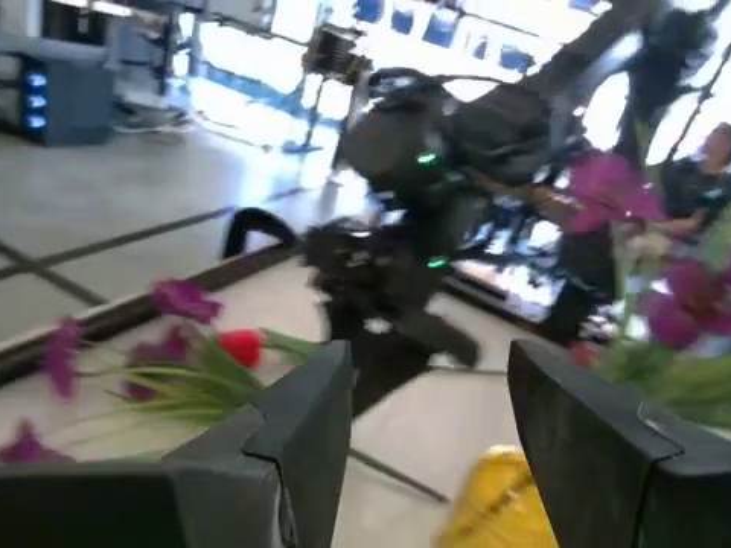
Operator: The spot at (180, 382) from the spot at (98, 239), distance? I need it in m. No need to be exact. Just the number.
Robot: 2.24
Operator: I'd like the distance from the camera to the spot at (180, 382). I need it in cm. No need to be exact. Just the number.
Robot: 39
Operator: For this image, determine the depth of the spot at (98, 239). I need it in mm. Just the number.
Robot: 2329
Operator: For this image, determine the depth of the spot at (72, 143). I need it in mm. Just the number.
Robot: 3356
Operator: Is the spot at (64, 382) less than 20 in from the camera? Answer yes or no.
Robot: Yes
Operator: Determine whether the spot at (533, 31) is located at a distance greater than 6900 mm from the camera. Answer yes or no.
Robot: No
